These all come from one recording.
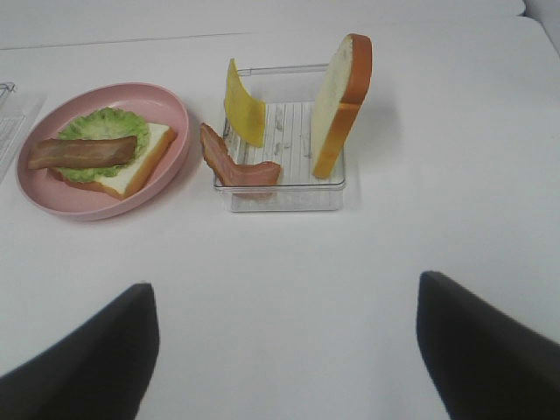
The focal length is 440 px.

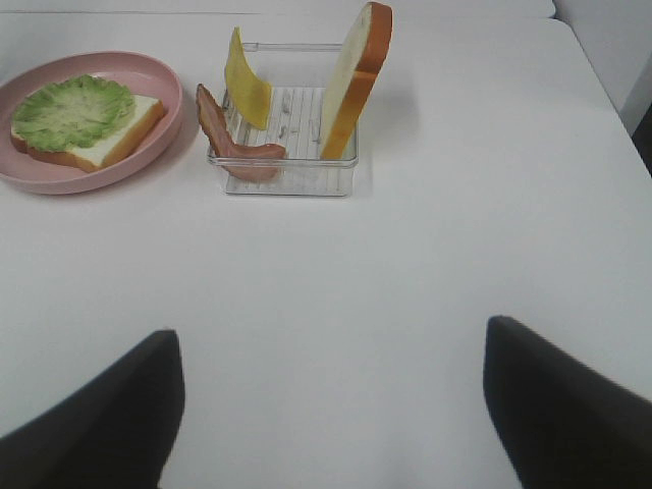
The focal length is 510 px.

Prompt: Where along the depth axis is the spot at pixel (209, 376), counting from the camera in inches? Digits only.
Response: 14.3

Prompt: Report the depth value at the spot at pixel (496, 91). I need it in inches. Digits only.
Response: 22.6

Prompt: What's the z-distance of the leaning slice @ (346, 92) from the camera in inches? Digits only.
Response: 17.3

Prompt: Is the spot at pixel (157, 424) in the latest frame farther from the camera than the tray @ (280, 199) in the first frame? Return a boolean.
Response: False

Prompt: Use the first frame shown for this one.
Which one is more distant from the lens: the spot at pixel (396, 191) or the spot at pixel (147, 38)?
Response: spot at pixel (147, 38)

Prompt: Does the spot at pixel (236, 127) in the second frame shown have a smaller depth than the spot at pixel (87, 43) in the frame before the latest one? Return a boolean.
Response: True

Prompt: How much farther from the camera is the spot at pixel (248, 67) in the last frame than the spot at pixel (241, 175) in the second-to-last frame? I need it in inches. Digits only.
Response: 3.4

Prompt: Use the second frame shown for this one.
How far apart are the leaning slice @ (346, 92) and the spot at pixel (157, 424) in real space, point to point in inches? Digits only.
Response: 14.7

